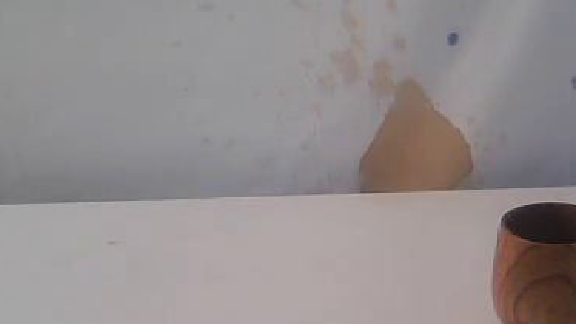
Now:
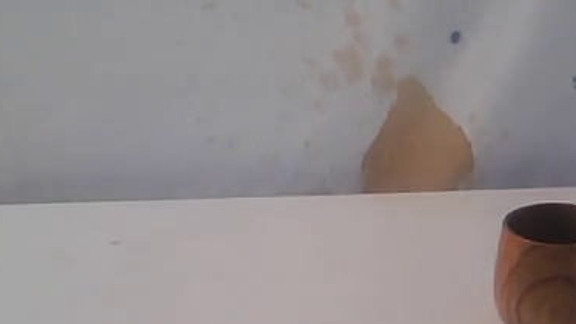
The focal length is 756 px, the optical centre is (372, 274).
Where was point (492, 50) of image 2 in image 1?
[489, 51]
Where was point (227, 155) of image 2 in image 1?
[225, 157]
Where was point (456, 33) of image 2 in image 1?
[453, 34]
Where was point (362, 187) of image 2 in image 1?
[360, 188]
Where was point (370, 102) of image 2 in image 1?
[367, 104]
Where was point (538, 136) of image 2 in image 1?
[535, 137]
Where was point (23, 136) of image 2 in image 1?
[21, 139]
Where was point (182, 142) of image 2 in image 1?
[180, 145]
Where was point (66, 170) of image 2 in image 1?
[65, 173]
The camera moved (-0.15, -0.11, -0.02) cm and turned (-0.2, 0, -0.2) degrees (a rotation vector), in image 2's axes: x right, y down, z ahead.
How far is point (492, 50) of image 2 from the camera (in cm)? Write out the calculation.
Match in image 1: (489, 51)
Lens distortion: small
Corrected for the turn = (489, 51) rotated by (0.2, 0, 0.2) degrees = (490, 49)
Shift in x = 490 − 492 = -2 px, too small to triangulate
Estimated depth ≈ 59.1 cm
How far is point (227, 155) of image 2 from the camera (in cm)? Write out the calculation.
Match in image 1: (225, 157)
Lens distortion: small
Corrected for the turn = (225, 157) rotated by (0.2, 0, 0.2) degrees = (225, 154)
Shift in x = 225 − 227 = -2 px, too small to triangulate
Estimated depth ≈ 64.4 cm
